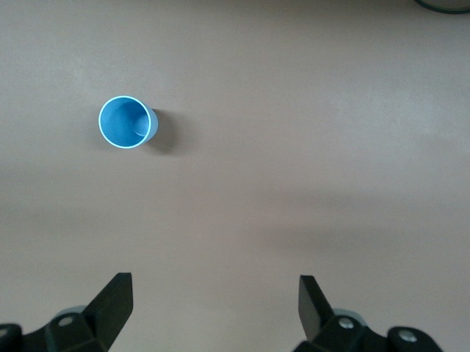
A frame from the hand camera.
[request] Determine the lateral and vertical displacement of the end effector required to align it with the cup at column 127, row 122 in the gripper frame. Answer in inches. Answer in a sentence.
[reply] The alignment correction needed for the cup at column 127, row 122 in the gripper's own frame is 7 inches left and 5 inches up.
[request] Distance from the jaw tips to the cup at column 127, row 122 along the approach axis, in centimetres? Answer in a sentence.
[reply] Depth-wise, along the approach, the cup at column 127, row 122 lies in front of the fingers by 37 centimetres.
